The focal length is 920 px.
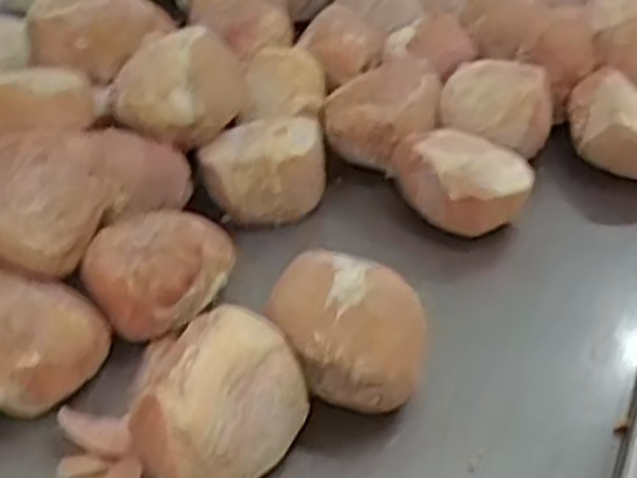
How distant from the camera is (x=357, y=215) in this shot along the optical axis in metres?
1.001

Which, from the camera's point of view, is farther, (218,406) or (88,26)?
(88,26)

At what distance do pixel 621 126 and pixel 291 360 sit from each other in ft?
1.515

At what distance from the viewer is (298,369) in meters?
0.684

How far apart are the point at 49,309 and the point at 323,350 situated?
225 millimetres

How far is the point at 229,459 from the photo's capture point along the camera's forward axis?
642 mm

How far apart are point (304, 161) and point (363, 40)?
10.41 inches

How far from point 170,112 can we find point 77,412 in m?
0.310

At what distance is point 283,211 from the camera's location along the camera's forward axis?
0.949 meters

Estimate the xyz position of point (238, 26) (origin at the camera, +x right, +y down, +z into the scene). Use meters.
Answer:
(-0.102, -0.270, 1.162)

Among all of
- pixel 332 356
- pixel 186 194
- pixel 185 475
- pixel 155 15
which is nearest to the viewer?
pixel 185 475

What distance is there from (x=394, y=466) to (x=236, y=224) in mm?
359

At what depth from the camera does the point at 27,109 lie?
0.861 m

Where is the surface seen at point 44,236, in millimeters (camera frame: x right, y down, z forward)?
(-229, -2, 772)

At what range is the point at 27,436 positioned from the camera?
2.411 ft

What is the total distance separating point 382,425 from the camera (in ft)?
2.350

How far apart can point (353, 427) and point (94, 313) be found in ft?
0.776

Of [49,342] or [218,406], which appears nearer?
[218,406]

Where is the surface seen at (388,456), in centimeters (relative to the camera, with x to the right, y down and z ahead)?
(5.3, 16.5, 70.0)

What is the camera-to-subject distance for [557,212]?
941 millimetres

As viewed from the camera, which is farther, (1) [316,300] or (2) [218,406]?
(1) [316,300]

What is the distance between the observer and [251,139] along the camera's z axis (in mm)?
965

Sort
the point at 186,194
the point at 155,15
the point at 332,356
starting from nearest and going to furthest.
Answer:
the point at 332,356
the point at 186,194
the point at 155,15
